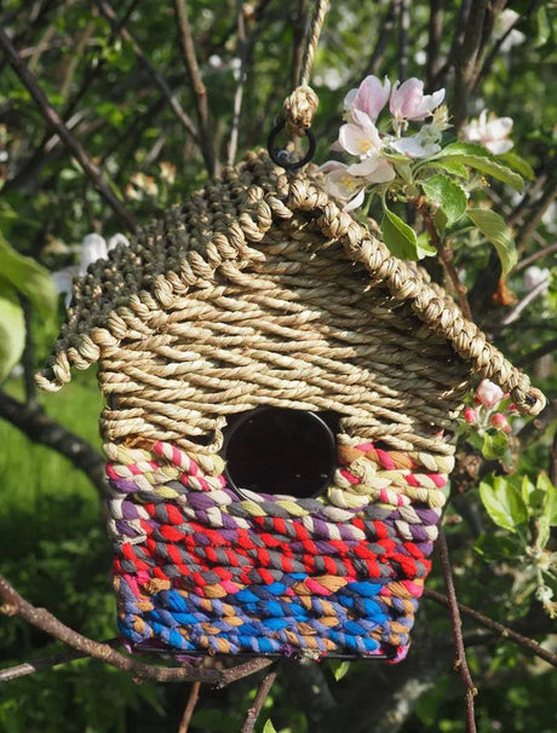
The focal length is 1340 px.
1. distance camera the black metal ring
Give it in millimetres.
Approx. 552 millimetres
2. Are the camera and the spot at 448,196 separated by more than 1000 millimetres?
No
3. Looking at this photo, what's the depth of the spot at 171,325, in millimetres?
Approx. 532 millimetres
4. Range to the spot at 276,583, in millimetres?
Approx. 576 millimetres
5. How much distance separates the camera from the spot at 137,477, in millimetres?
Approx. 551 millimetres
